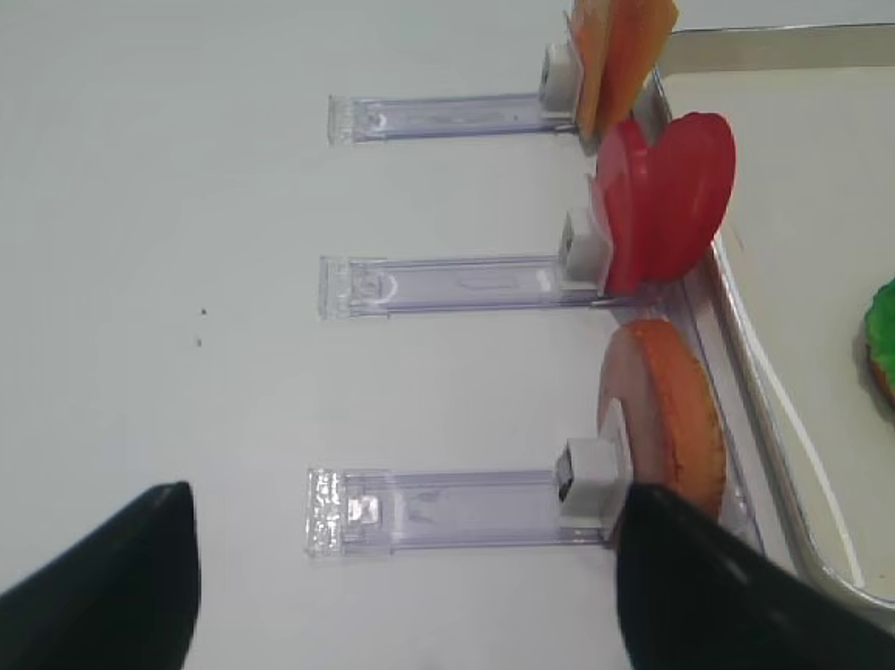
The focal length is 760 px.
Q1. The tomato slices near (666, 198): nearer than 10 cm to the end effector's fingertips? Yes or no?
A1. no

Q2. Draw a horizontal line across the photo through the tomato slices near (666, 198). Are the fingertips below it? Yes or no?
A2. yes

